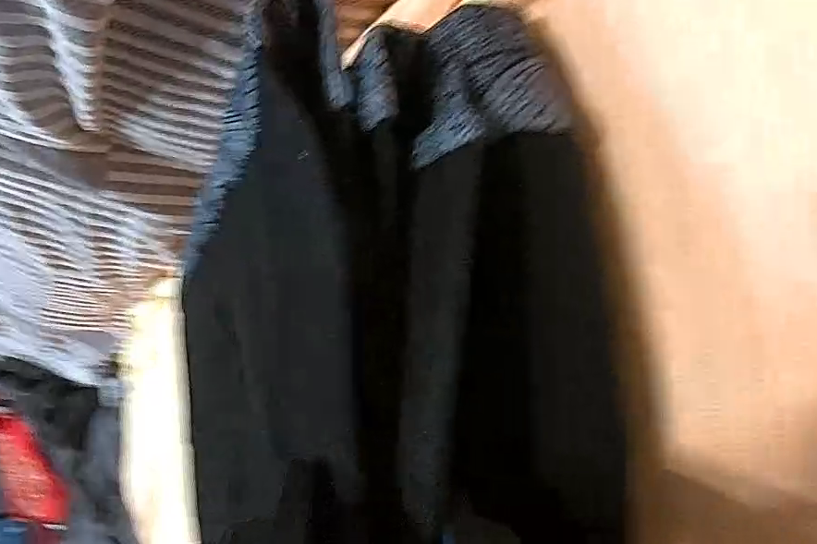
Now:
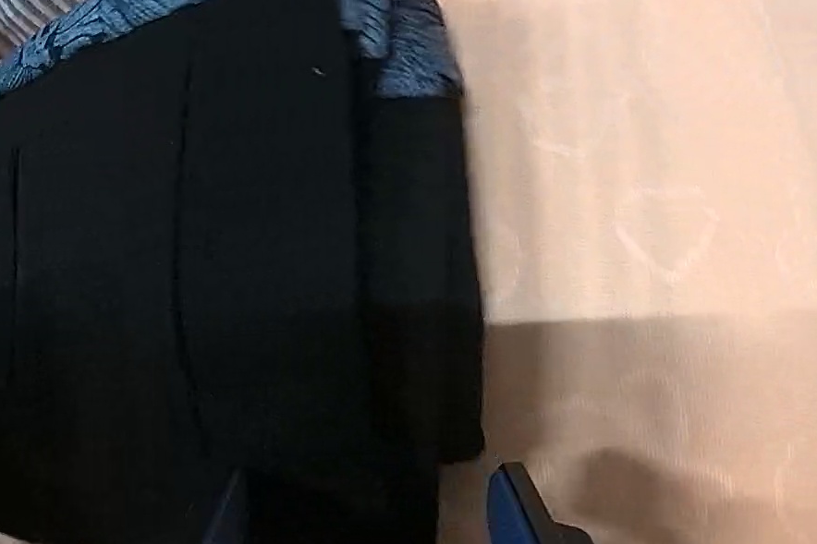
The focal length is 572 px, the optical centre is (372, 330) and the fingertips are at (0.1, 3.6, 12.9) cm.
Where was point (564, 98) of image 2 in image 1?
[690, 77]
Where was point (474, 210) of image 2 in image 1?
[621, 256]
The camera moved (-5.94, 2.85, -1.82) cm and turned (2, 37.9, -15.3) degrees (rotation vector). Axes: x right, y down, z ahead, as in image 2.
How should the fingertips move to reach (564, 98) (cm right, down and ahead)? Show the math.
In image 1: (690, 77)
Lens distortion: too large to triangulate
Depth ~ 17.1 cm
Right of the camera ~ 6.4 cm
Down from the camera ~ -7.7 cm
Offset = (right, down, depth) - fingertips = (6.4, -7.7, 17.1) - (0.1, 3.6, 12.9) = (6.3, -11.3, 4.2) cm
Would the fingertips close on that exact spot? no
